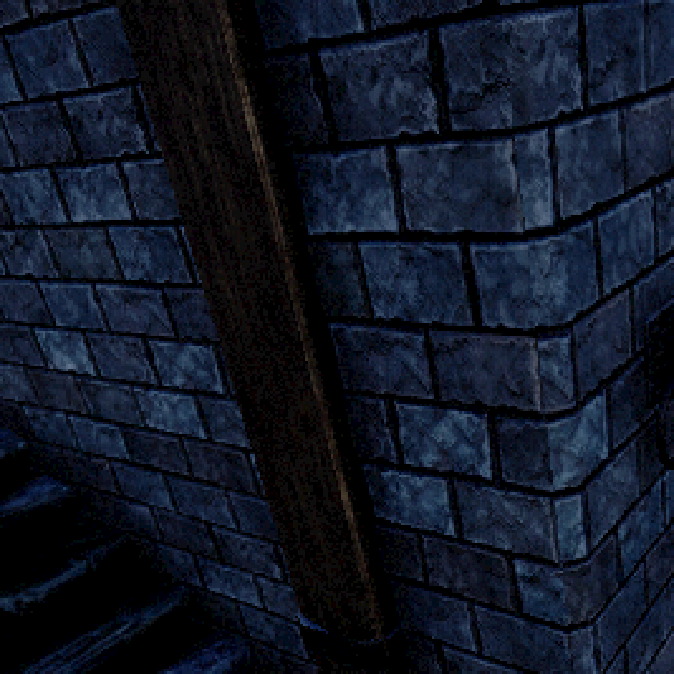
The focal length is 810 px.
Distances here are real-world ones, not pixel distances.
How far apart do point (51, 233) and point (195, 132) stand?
132 cm

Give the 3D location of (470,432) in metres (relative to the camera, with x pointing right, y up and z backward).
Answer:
(0.31, -0.22, -1.81)

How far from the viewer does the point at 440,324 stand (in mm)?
1764

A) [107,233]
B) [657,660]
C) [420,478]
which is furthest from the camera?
[107,233]

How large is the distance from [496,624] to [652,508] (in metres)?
0.53

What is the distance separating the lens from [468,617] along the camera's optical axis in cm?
203

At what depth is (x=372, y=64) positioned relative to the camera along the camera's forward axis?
1.67 meters

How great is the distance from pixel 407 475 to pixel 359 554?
301 millimetres

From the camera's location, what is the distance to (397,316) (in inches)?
72.6

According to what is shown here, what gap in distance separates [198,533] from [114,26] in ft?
5.80

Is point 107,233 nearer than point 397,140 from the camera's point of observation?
No

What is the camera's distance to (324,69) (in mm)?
1756

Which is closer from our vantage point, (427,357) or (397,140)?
(397,140)

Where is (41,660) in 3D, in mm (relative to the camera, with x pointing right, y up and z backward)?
(-1139, -1282, -3226)

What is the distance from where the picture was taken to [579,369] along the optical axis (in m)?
1.66

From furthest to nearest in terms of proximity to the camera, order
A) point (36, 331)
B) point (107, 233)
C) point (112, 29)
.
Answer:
point (36, 331) > point (107, 233) > point (112, 29)

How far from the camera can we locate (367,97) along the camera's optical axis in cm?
170

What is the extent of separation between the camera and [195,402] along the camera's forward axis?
9.55 feet

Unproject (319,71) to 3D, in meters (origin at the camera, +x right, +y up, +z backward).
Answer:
(-0.02, 0.51, -1.77)

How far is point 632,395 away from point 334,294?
0.74 meters

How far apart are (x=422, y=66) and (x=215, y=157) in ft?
1.86

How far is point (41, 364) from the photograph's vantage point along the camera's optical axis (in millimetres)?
3570

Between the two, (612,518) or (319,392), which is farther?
(319,392)
